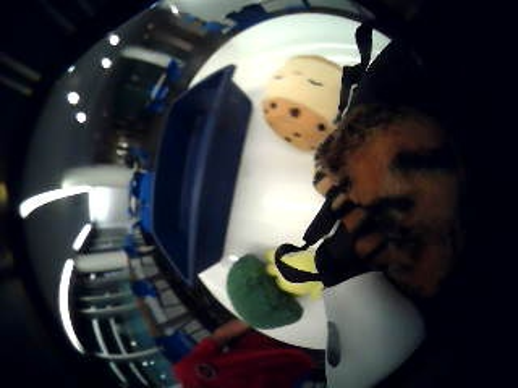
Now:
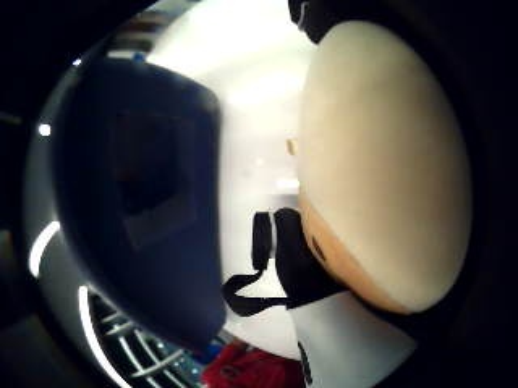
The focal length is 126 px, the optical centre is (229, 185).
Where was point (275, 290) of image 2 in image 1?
[269, 192]
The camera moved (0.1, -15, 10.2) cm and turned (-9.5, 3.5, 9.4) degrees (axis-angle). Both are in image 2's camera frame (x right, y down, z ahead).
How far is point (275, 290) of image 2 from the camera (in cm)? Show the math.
In image 1: (269, 192)
Lens distortion: too large to triangulate
Estimated depth ≈ 10.9 cm
